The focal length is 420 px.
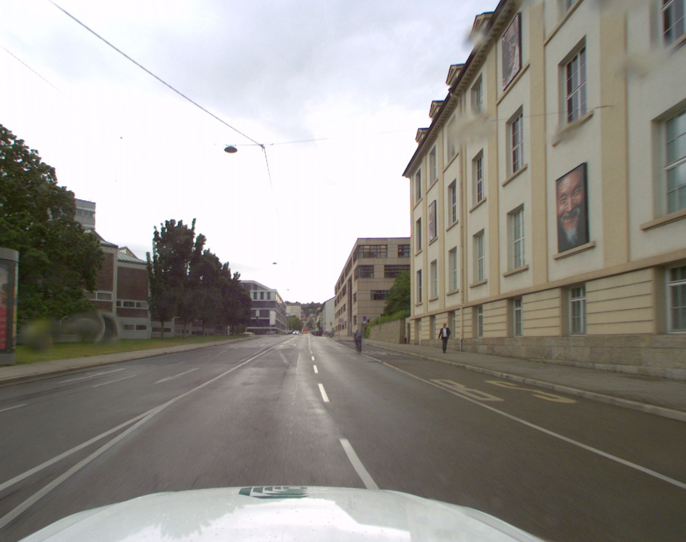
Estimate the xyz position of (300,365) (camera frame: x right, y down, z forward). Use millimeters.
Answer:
(-1903, 3950, 17371)

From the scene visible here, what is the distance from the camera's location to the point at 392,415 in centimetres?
751

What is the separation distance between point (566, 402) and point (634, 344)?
631 centimetres

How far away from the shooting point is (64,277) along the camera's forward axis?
34542 millimetres

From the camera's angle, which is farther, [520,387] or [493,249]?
[493,249]

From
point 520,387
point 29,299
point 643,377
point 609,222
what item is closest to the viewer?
point 520,387

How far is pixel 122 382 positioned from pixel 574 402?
1165 centimetres

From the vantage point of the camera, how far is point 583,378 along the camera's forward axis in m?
13.1

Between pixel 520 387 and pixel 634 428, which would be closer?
pixel 634 428

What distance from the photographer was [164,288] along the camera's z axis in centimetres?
4437

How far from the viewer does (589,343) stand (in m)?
16.6

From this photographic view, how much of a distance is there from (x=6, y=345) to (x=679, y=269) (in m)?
23.1

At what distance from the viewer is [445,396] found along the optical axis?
10113 millimetres

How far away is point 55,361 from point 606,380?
2054 cm

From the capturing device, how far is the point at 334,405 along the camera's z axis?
8.22 meters

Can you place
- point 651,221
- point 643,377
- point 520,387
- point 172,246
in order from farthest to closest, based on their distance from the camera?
point 172,246
point 651,221
point 643,377
point 520,387

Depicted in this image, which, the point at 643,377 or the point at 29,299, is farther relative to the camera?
the point at 29,299

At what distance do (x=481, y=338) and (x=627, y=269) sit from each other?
37.5 feet

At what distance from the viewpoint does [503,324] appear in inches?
925

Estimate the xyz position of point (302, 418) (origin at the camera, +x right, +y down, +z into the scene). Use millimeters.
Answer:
(-714, 2467, 6813)

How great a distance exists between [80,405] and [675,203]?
17033 millimetres

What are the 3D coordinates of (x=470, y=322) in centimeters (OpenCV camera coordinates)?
(764, 333, 2795)

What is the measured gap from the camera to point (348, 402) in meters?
8.58
